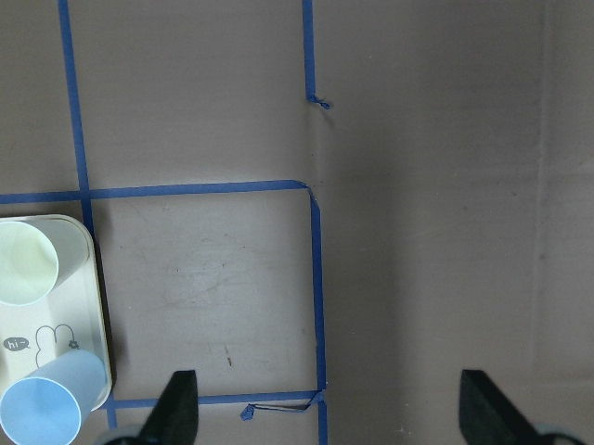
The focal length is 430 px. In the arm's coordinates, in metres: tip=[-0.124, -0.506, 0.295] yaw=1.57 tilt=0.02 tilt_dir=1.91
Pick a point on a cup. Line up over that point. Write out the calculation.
Cup: at (46, 407)
Going straight down, the gripper lands at: (307, 248)
Gap right in the picture ≈ -0.274 m
Gap up in the picture ≈ -0.156 m
Picture right, in the arm's axes = (cos(yaw), sin(yaw)) = (cos(1.57), sin(1.57)) = (0.001, 1.000)
Picture up, in the arm's axes = (-sin(yaw), cos(yaw)) = (-1.000, 0.001)
Move = gap right × picture right + gap up × picture up = -0.274 × (0.001, 1.000) + (-0.156) × (-1.000, 0.001) = (0.156, -0.274) m
Goal = tip + move = (-0.124, -0.506) + (0.156, -0.274) = (0.032, -0.780) m
Distance to move = √(0.156² + (-0.274)²) = 0.315 m
Already lined up (within 0.02 m)? 0.315 ≥ 0.02, so no
